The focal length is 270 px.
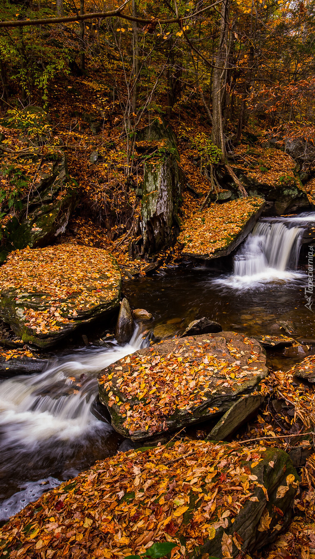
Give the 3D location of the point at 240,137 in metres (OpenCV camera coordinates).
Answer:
(5.13, -8.75, 16.38)

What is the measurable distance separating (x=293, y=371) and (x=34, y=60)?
14718 mm

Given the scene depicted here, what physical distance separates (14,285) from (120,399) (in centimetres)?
413

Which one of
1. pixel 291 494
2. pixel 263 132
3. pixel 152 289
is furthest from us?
pixel 263 132

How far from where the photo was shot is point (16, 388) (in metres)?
5.32

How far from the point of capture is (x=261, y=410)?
12.7ft

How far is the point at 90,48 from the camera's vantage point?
13.2m

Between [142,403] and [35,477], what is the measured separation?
1.81 meters

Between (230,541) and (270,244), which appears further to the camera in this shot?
(270,244)

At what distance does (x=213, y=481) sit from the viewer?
2.49m

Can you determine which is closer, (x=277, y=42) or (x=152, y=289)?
(x=152, y=289)

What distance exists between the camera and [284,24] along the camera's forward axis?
37.9 ft

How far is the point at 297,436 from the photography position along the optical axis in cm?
329

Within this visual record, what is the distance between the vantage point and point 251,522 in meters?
2.19

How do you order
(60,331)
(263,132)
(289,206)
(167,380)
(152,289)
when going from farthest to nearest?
(263,132) > (289,206) > (152,289) > (60,331) > (167,380)

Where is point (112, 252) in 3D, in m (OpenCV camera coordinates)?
(-1.81, -1.11, 10.68)

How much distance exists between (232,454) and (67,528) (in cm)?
176

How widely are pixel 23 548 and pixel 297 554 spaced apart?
238 cm

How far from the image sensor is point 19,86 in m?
12.0

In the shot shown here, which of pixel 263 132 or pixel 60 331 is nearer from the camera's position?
pixel 60 331

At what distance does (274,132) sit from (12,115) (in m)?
14.7

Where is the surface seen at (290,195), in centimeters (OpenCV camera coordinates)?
(651, -411, 1297)

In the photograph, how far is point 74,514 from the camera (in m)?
2.61
